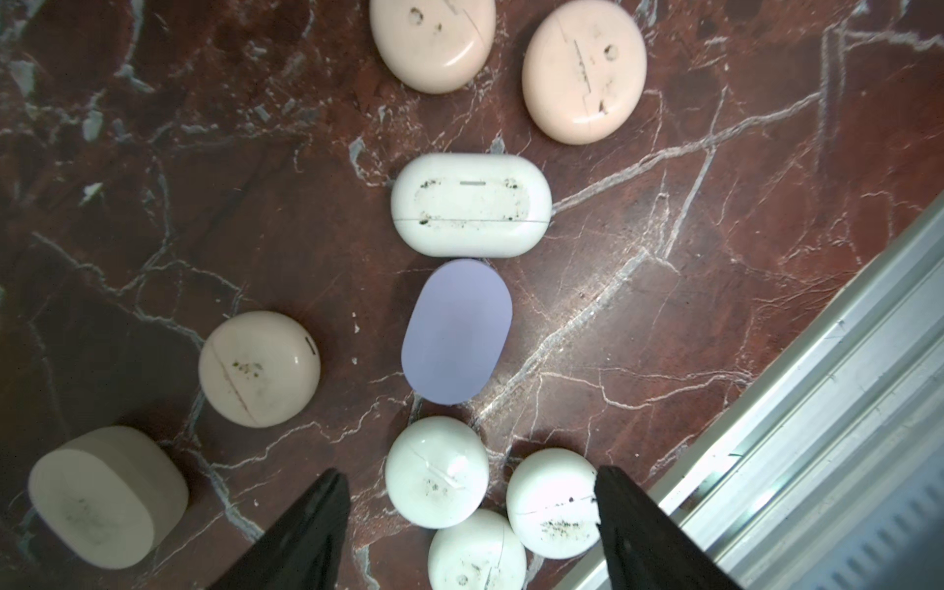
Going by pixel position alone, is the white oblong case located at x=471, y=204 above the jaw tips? Yes.
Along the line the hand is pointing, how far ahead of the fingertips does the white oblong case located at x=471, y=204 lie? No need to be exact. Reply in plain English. The gripper's remaining advance to be level with the white oblong case located at x=471, y=204 is 7 cm.
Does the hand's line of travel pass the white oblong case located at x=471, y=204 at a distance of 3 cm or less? No.
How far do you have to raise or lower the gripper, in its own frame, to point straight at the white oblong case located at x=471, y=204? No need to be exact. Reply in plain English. The gripper's vertical error to the white oblong case located at x=471, y=204, expressed in its own frame, is 6 cm up.
